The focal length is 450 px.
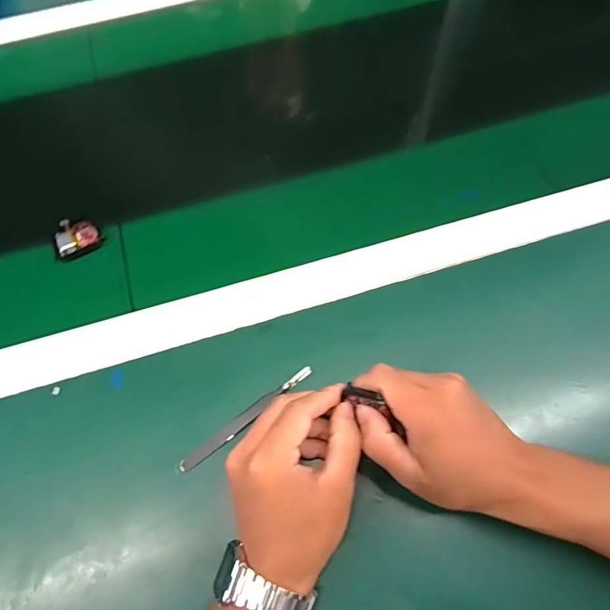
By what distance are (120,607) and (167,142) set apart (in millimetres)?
1099

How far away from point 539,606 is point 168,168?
1.20 meters

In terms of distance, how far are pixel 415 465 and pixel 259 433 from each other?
0.321 ft

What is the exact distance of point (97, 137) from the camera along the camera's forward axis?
1141 millimetres

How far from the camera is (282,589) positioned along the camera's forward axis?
26.1 cm

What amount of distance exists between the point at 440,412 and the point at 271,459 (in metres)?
0.10

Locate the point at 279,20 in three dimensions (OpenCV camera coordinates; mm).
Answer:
(-53, -580, 920)

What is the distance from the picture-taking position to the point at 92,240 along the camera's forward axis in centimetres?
41.7

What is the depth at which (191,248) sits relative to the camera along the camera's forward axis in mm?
854

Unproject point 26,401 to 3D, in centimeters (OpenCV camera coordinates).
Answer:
(-21.9, 7.6, 35.6)

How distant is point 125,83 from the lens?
108.0 centimetres

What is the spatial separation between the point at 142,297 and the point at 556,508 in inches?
28.75

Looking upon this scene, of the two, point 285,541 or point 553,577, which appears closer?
point 285,541

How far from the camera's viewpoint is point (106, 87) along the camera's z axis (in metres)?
1.07

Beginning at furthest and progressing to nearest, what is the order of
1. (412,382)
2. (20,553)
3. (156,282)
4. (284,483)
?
(156,282) > (20,553) > (412,382) > (284,483)

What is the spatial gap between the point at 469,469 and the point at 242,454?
0.14 metres

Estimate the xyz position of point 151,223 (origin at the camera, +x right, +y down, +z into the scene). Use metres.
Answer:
(-0.282, -0.150, 0.831)

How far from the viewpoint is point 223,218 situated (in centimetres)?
85.2

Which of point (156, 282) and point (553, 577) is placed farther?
point (156, 282)

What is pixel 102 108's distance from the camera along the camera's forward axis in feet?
3.61

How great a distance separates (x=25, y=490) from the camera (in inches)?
12.85

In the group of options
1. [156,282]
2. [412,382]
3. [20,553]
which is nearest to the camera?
[412,382]

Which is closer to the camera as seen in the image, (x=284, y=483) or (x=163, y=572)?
(x=284, y=483)
